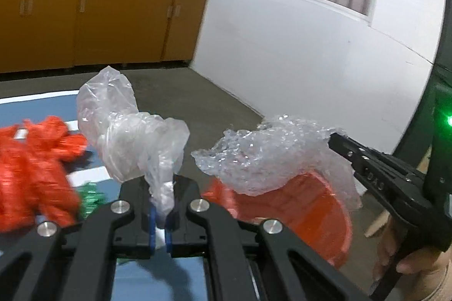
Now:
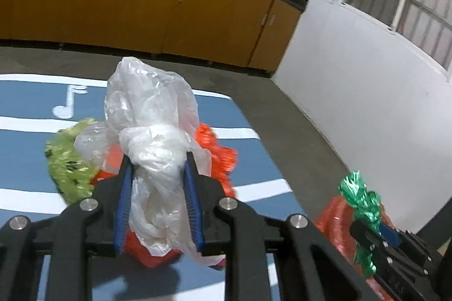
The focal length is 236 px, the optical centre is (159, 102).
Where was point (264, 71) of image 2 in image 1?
[181, 62]
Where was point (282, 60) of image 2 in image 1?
[197, 47]
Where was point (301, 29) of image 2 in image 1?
[210, 13]
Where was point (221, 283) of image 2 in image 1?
hidden
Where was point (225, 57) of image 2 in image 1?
[138, 56]
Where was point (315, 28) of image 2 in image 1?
[223, 9]
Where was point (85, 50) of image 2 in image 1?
[4, 78]
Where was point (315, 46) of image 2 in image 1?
[225, 26]
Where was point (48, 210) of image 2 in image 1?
out of view
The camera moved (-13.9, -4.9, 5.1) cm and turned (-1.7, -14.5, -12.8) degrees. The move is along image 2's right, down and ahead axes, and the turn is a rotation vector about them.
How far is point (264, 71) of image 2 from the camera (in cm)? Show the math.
In image 1: (181, 62)
Lens distortion: too large to triangulate
Depth ≈ 214.4 cm
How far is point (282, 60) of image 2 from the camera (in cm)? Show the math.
In image 1: (197, 47)
Lens distortion: too large to triangulate
Depth ≈ 201.1 cm
